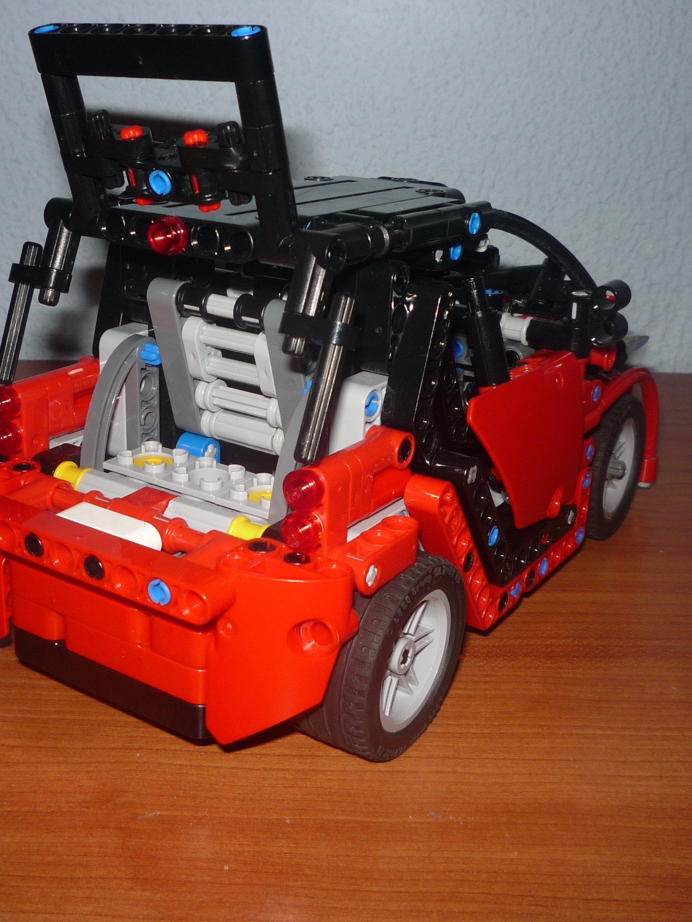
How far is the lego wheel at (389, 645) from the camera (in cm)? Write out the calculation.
Edges: (444, 559), (348, 751)
Physical span: about 4.5 cm
Span in the image = sqrt((444 - 348)^2 + (751 - 559)^2) = 215 px
Focal length: about 1140 px
Distance from the camera = focal length * physical span / span in the image = 1140 * 4.5 / 215 = 23.9 cm
